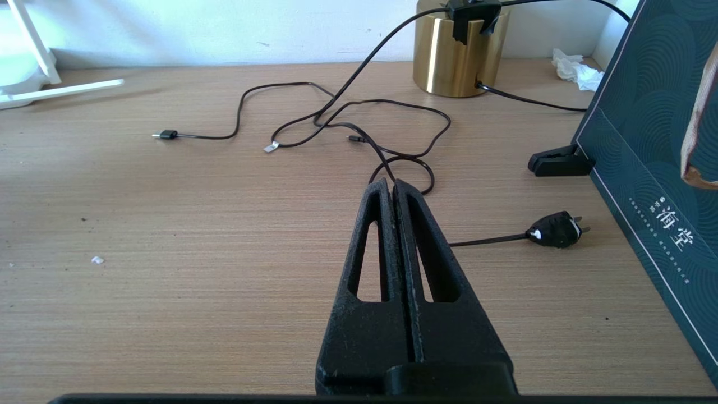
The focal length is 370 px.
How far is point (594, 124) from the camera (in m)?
0.395
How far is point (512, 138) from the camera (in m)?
0.449
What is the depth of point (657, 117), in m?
0.306
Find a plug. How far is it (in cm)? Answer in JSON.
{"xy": [554, 232], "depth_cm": 33.5}
